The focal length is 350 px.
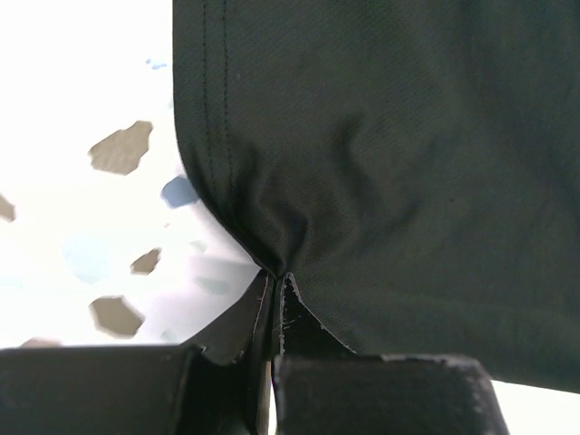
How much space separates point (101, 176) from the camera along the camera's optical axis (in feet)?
0.417

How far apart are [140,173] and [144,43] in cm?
4.5

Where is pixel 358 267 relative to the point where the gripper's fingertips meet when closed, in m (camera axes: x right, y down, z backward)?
(0.036, -0.004, -0.008)

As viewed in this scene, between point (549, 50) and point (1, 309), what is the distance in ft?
0.801

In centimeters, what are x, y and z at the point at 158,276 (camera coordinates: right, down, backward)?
(-5.5, 2.3, -14.1)

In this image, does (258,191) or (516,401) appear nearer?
(258,191)

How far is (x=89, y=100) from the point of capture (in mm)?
120

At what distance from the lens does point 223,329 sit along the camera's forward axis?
0.278ft

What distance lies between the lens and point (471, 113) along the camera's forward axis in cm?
15.1

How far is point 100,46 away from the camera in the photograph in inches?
4.62

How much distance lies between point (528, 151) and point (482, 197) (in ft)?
0.100

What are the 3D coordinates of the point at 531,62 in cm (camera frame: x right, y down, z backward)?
(10.2, -6.8, -15.1)

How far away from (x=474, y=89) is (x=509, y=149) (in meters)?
0.034

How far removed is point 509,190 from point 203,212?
141 millimetres

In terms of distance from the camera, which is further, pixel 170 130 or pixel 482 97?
pixel 482 97

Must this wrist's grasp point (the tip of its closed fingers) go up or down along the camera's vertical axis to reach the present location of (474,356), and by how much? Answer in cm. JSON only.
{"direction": "down", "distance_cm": 4.7}

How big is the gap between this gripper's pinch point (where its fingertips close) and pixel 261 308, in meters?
0.048

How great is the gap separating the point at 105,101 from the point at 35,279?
2.79 inches

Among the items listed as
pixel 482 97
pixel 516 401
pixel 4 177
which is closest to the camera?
pixel 4 177

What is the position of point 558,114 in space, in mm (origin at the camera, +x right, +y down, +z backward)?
(120, -48, -160)

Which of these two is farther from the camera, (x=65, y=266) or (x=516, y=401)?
(x=516, y=401)

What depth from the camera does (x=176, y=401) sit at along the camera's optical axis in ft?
0.107

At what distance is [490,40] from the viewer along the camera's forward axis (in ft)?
0.474

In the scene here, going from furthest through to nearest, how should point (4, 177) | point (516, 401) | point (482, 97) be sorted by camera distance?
point (516, 401) → point (482, 97) → point (4, 177)

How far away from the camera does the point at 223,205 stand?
0.451 ft

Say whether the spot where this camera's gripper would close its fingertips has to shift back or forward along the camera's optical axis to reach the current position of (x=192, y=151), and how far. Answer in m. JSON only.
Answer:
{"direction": "back", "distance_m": 0.018}

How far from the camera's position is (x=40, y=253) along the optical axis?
0.421ft
